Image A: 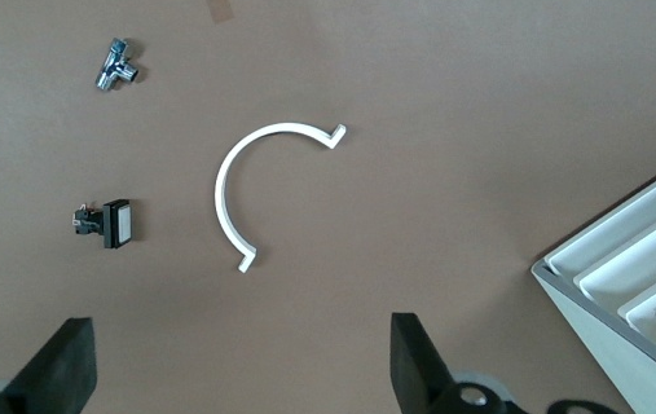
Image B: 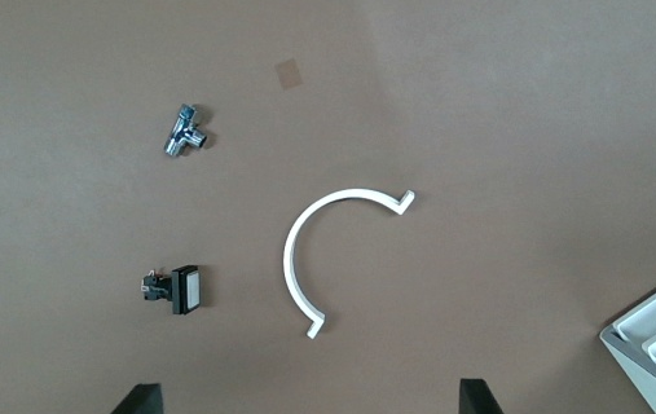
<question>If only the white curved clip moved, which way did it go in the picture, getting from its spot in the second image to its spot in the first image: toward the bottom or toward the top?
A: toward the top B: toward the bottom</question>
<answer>A</answer>
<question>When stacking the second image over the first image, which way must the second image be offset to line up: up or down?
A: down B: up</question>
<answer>B</answer>
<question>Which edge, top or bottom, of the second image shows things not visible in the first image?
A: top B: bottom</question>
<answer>A</answer>
